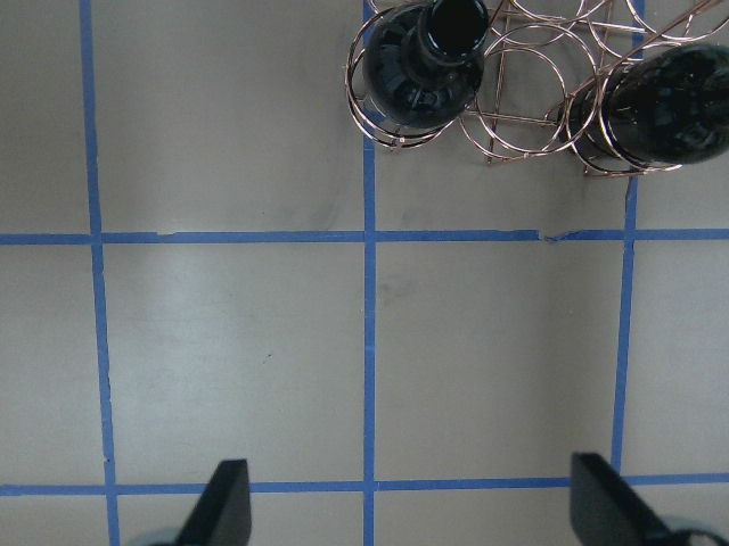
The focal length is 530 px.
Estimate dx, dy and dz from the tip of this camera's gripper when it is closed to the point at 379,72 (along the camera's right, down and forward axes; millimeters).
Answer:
(-4, -172, 141)

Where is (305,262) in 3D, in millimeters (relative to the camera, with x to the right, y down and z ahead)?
(-55, -10, 481)

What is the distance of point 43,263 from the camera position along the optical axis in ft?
1.56

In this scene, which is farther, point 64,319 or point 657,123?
point 64,319

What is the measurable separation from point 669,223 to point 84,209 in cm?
52.8

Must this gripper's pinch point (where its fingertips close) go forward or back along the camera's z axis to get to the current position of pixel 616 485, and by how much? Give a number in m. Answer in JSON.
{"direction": "back", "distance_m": 0.036}

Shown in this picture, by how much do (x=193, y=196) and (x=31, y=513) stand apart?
13.45 inches

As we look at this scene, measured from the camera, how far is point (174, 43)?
1.498 feet

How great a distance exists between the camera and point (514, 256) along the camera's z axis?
19.11 inches

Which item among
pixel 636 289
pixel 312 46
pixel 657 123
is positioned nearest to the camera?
pixel 657 123

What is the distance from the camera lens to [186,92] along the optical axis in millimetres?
461

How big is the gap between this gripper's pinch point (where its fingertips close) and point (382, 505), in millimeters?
386

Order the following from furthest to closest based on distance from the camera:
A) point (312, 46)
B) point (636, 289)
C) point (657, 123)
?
point (636, 289) → point (312, 46) → point (657, 123)

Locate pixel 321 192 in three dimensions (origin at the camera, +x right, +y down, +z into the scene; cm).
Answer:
(-4.0, -7.2, 47.4)

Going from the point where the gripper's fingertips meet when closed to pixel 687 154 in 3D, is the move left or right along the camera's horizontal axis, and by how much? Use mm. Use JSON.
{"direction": "right", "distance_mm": 180}

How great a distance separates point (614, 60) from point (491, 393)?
12.58 inches

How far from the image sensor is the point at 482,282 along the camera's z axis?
48.7cm

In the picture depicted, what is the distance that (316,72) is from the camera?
46.2 centimetres

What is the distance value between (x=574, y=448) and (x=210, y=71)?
0.48 metres

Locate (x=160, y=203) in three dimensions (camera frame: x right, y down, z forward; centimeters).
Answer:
(-18.4, -6.2, 47.2)

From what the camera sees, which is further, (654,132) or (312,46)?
(312,46)

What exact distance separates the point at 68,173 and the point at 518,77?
1.331 feet

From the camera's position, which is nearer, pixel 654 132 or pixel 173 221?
pixel 654 132

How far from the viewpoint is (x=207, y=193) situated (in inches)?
18.57

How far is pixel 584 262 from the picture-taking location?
1.600 ft

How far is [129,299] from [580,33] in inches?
18.39

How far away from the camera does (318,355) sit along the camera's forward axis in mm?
491
